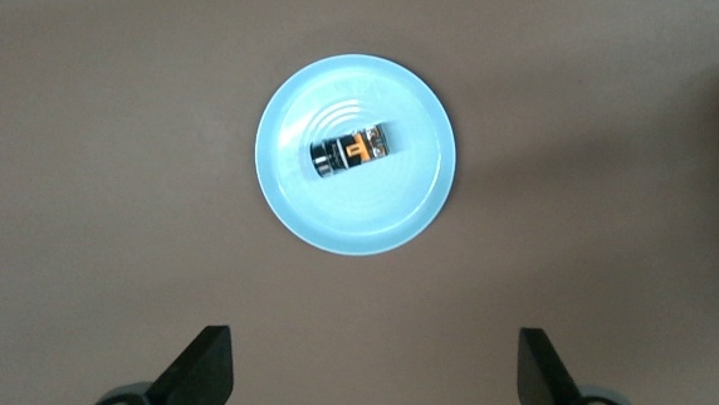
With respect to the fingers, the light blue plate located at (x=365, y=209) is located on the left.
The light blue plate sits 18.5 in from the camera.
